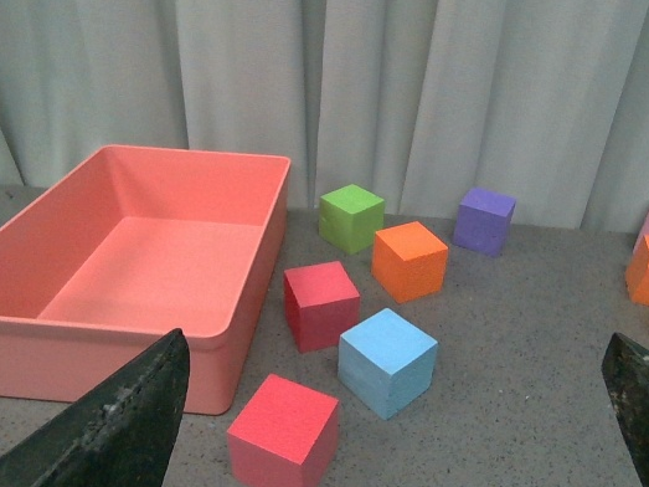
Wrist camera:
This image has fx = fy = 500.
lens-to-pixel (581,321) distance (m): 0.535
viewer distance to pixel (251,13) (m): 0.605
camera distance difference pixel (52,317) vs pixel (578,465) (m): 0.131
